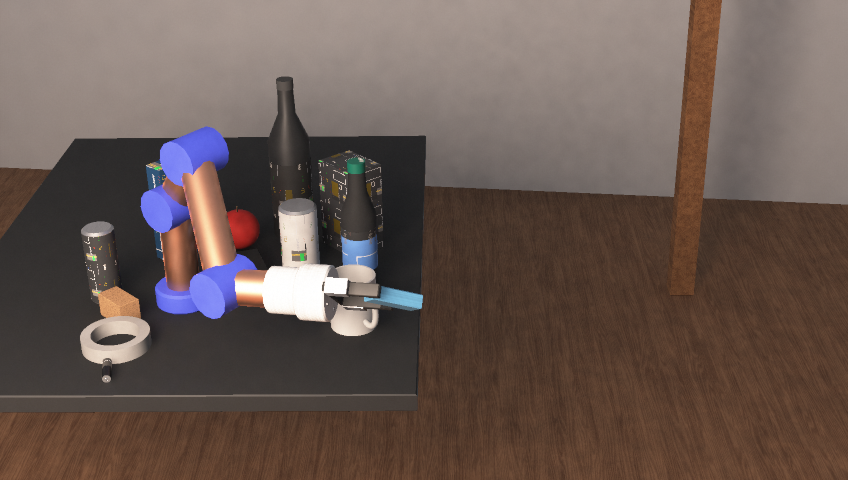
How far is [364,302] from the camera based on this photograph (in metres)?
1.796

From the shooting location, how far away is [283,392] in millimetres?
1786

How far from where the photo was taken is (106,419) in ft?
10.294

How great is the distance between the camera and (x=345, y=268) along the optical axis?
1.954 meters

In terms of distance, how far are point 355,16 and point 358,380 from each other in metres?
2.595

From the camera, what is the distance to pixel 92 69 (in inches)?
174.72

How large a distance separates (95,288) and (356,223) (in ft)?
1.477

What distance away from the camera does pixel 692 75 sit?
3.372 meters

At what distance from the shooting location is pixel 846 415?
10.189 ft

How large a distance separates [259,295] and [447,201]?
8.518ft

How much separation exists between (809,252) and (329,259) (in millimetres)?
2264

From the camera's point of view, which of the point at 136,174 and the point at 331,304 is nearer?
the point at 331,304

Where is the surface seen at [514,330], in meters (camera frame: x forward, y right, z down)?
(3.513, 0.263, 0.263)

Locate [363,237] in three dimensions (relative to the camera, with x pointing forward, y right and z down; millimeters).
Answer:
(2009, -101, -4)

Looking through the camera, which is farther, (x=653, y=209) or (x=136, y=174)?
(x=653, y=209)

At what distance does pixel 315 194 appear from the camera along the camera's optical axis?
2.428 m

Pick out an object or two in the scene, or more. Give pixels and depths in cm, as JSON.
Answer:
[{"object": "can", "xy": [101, 258], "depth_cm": 199.0}]

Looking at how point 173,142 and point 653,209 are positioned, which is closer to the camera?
point 173,142
